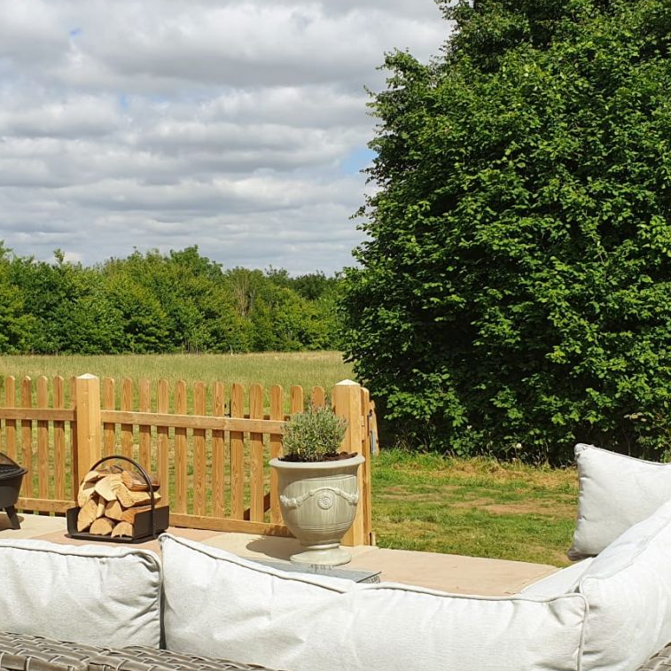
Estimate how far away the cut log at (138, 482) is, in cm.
689.8
